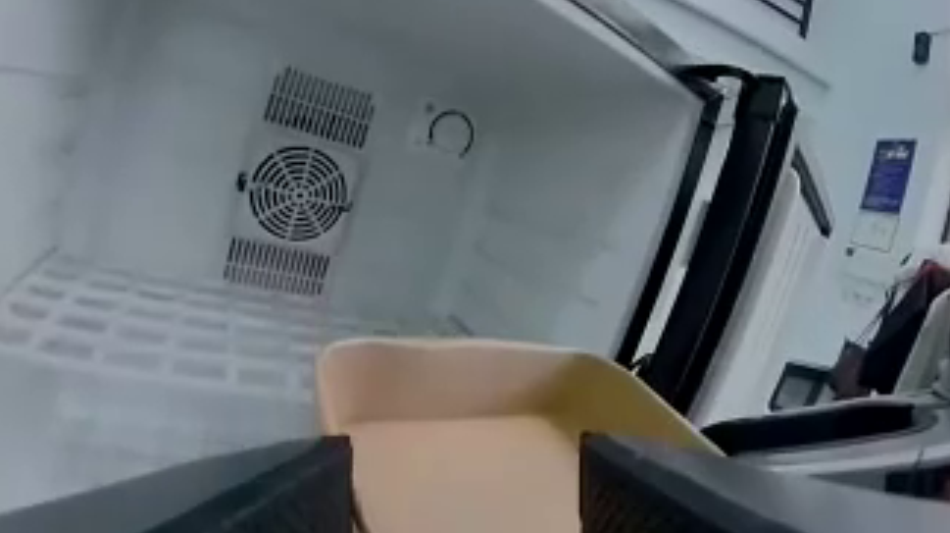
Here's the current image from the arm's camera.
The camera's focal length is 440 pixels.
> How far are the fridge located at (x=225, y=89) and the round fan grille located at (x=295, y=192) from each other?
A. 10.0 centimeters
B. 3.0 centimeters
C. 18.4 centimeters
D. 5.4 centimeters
A
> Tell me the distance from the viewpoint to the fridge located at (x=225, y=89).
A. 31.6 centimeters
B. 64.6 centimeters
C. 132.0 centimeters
A
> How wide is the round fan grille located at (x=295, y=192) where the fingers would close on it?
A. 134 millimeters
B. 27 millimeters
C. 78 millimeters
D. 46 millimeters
C
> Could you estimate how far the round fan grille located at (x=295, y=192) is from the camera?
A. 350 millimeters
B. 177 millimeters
A
